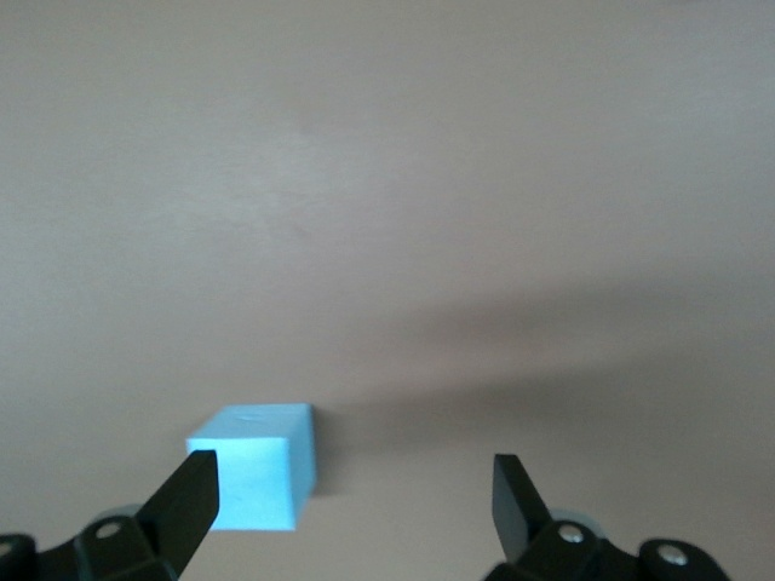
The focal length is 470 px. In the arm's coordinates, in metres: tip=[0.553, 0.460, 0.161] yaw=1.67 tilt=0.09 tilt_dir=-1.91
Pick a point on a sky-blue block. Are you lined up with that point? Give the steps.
Sky-blue block: pixel (262, 444)
Spot straight below the gripper: (391, 359)
Offset right in the picture ≈ -0.072 m
Offset up in the picture ≈ -0.038 m
Picture right, in the arm's axes = (cos(yaw), sin(yaw)) = (cos(1.67), sin(1.67)) = (-0.099, 0.995)
Picture up, in the arm's axes = (-sin(yaw), cos(yaw)) = (-0.995, -0.099)
Move = offset right * picture right + offset up * picture up = -0.072 * (-0.099, 0.995) + (-0.038) * (-0.995, -0.099) = (0.045, -0.068) m
New position = tip + move = (0.553, 0.460) + (0.045, -0.068) = (0.598, 0.392) m
Distance to move = sqrt(0.045^2 + (-0.068)^2) = 0.082 m
Lined up (within 0.02 m)? 0.082 >= 0.02, so no
